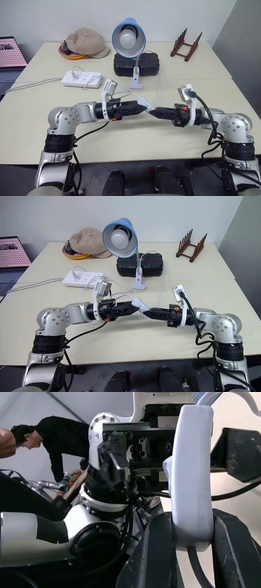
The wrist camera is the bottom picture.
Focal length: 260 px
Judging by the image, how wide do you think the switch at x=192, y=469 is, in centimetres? About 1.4 centimeters
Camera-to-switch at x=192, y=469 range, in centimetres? About 9.2 centimeters
